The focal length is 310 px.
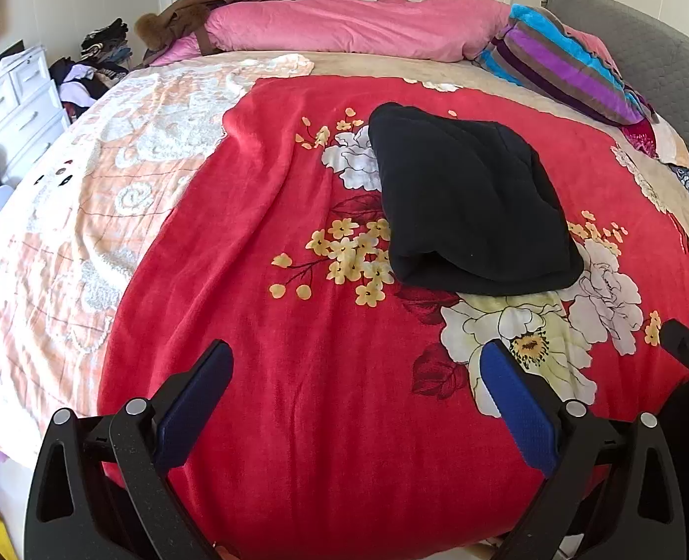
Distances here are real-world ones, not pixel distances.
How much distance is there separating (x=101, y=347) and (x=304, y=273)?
0.663 feet

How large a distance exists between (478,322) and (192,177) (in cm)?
33.8

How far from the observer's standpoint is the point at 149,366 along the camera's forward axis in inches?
7.49

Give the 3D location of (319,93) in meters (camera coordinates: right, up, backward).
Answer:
(-0.044, 0.305, -0.434)

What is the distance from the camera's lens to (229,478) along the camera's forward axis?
15.9 cm

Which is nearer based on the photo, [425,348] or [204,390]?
[204,390]

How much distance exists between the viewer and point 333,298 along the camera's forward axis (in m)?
0.24

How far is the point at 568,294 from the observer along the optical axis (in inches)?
9.49

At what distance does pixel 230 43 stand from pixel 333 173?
2.672 ft

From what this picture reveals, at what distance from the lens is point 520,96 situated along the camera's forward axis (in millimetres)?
589

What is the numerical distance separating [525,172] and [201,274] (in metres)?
0.32

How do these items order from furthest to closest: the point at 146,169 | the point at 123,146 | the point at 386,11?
the point at 386,11 > the point at 123,146 > the point at 146,169

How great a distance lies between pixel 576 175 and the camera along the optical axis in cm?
37.0

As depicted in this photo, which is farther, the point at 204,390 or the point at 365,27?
the point at 365,27

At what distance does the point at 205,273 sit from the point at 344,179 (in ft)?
0.61

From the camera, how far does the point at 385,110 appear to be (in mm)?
339

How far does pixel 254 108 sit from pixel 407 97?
26.5cm

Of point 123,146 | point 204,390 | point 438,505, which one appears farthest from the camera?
point 123,146

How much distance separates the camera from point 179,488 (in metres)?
0.15

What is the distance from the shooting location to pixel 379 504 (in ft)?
0.51

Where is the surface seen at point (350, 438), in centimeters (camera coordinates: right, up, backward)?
(0.3, -10.4, -18.1)

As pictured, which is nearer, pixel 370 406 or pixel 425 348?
pixel 370 406

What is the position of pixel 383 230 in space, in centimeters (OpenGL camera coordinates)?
(3.8, 4.8, -28.9)
